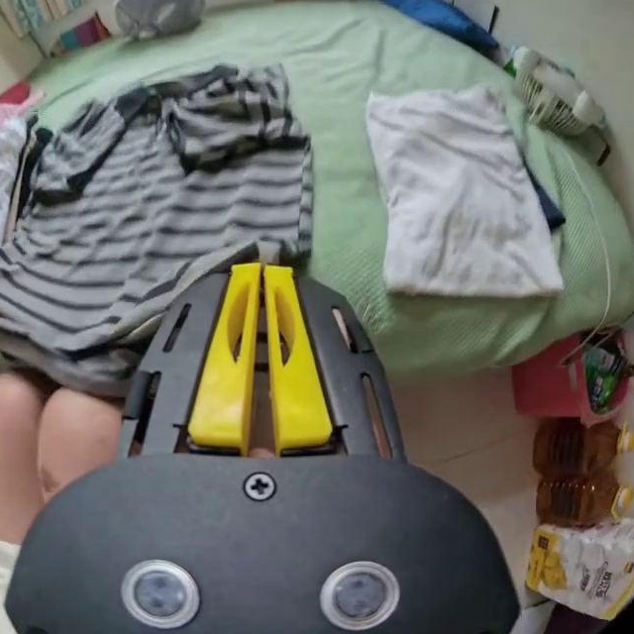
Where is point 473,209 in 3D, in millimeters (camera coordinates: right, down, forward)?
(194, -121, 294)

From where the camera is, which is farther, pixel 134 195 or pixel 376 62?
pixel 376 62

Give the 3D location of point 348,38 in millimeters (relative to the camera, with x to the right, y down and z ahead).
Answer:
(123, -737, 507)

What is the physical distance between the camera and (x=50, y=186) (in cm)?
28.9

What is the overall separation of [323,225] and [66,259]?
0.37 meters

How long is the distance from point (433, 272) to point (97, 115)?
0.66 metres

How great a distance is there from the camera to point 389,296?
294 millimetres

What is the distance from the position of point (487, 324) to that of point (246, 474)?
338 millimetres

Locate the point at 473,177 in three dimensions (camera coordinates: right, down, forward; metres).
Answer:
(0.213, -0.172, 0.307)

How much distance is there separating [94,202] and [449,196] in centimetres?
51.0

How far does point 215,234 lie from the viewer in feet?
0.95

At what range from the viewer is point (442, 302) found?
0.30m

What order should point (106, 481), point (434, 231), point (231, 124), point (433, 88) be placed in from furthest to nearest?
point (433, 88)
point (231, 124)
point (434, 231)
point (106, 481)

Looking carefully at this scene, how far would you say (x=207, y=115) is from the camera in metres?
0.34

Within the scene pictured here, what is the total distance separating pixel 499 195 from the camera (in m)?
0.31

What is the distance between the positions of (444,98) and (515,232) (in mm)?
235

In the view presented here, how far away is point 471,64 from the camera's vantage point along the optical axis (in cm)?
48.5

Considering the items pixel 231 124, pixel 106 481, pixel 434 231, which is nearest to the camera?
pixel 106 481

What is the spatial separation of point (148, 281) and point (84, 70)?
3.712 ft

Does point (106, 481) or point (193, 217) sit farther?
point (193, 217)

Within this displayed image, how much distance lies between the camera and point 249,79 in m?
0.36

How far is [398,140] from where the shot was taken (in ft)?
1.05
